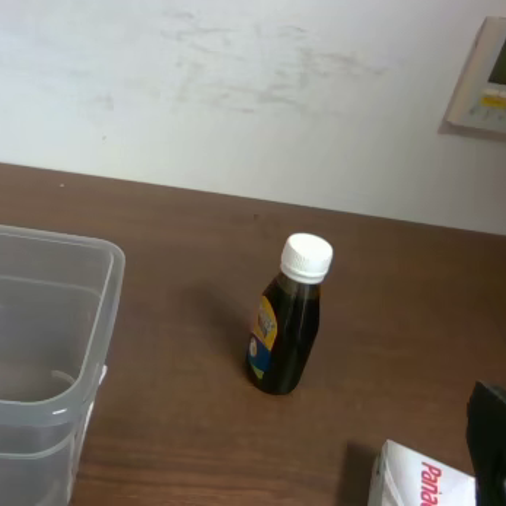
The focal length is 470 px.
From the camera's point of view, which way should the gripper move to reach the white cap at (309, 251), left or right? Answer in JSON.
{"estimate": "right"}
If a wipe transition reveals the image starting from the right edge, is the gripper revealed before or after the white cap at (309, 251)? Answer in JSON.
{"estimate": "after"}
